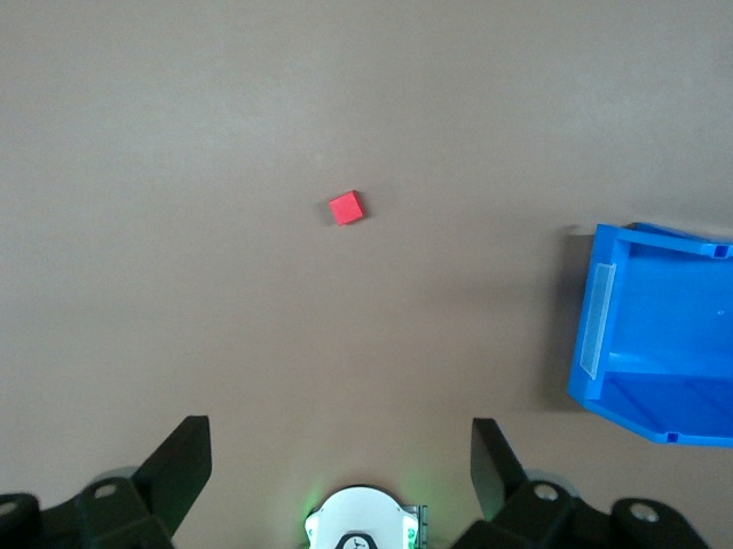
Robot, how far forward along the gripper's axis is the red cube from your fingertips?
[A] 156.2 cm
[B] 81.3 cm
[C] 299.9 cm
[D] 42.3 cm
[D]

